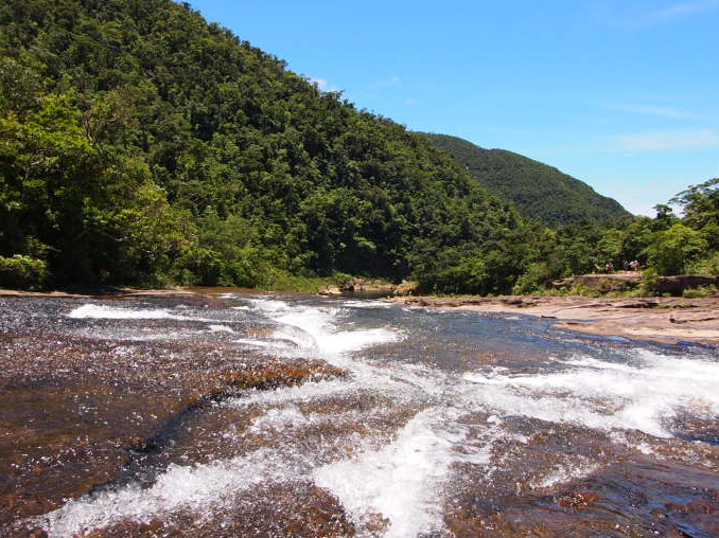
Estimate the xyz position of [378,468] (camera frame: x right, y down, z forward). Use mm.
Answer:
(170, 2024, 5296)

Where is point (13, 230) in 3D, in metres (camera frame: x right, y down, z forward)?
(-15.32, -1.63, 23.00)

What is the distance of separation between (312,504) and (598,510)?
2.49 metres

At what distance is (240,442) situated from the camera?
5607mm

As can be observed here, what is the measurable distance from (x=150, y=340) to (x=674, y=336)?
14.1 metres

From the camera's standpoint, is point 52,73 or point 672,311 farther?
point 52,73

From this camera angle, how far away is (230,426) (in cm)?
602

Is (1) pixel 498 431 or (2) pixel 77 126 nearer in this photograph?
(1) pixel 498 431

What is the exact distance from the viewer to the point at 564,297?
35.3 m

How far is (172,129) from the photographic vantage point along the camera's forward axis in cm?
7839

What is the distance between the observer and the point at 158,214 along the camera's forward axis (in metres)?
32.2

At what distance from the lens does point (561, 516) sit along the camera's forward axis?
4.55 m

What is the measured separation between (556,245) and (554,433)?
4604cm

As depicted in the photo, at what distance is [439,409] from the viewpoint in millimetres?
7348

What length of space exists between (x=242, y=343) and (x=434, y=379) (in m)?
4.00

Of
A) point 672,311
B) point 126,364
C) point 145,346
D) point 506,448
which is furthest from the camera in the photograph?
point 672,311

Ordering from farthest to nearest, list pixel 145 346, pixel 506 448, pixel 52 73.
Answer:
pixel 52 73 > pixel 145 346 > pixel 506 448

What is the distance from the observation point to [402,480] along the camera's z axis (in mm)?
5083

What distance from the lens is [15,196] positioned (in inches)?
913

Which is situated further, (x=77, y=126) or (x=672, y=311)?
(x=77, y=126)

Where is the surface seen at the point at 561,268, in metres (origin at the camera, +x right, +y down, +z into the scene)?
(16.47, 0.15, 45.06)

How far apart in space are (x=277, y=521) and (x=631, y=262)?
4240 centimetres

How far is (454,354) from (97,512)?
874cm
